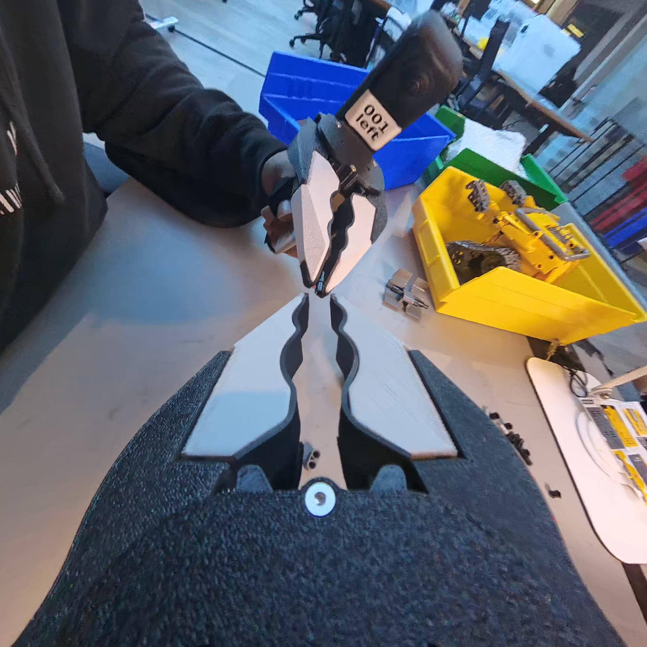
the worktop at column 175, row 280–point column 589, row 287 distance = 59.6 centimetres.
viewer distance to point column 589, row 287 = 43.7 centimetres.
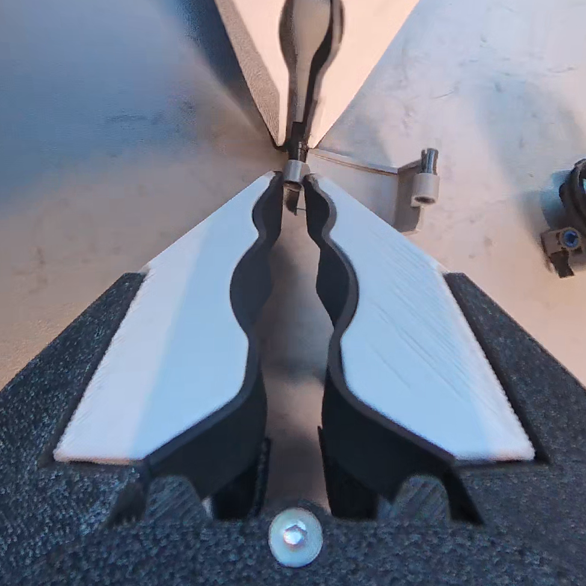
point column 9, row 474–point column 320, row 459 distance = 9.6 centimetres.
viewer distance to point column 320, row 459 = 14.8 centimetres.
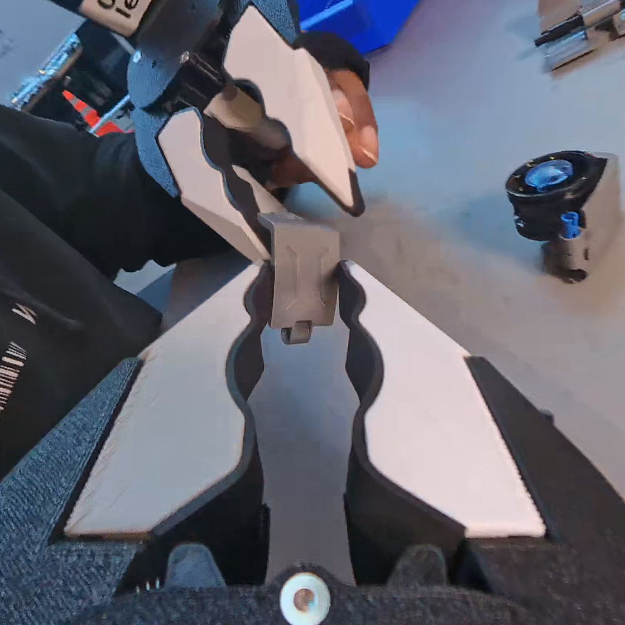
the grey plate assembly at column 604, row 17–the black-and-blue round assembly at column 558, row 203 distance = 15.0 centimetres.
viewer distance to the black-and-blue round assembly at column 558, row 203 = 16.0 centimetres.
